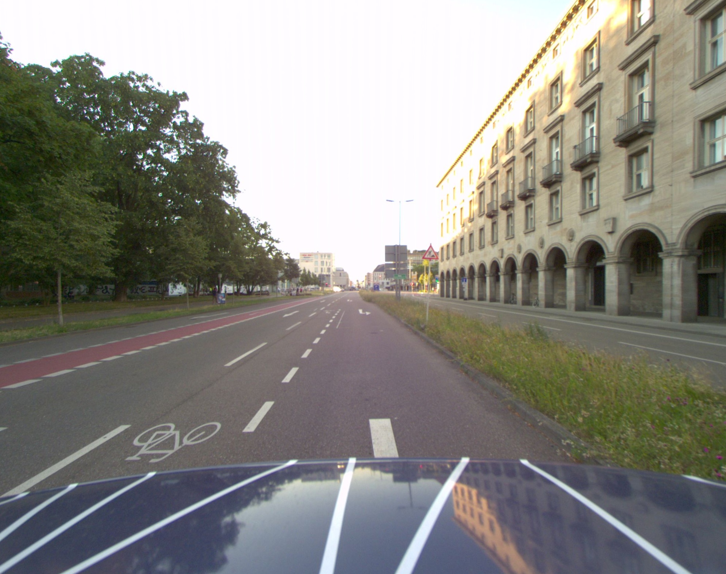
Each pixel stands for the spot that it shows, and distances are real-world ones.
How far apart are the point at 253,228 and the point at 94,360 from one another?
2082 inches

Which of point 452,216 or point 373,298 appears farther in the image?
point 452,216

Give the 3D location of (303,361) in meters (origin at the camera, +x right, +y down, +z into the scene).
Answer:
(-1.41, 1.73, 7.67)

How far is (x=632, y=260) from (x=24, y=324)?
103 feet

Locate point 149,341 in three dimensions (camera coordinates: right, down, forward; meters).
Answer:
(-7.39, 1.87, 11.20)

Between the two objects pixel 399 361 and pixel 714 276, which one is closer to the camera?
pixel 399 361

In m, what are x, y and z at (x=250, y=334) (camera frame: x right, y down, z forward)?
(-4.25, 1.80, 12.33)

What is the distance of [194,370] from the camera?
276 inches

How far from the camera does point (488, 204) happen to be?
36630mm

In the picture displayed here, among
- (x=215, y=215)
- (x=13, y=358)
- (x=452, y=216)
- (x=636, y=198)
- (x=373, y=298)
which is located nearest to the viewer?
(x=13, y=358)

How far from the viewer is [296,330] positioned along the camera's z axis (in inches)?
523

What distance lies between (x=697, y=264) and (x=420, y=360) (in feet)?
52.9

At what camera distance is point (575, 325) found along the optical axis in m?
16.2

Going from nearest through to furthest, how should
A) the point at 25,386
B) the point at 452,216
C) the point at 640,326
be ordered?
the point at 25,386 → the point at 640,326 → the point at 452,216

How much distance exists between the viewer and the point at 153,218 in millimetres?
23488

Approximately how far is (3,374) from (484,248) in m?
39.1

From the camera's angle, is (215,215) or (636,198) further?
(215,215)

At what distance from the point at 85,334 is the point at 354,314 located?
1287cm

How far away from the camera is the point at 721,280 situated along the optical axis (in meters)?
17.1

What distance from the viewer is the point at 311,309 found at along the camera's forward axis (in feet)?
82.8

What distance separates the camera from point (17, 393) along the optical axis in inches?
217

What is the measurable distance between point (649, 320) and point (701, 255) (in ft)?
15.9

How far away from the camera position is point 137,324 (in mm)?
16196
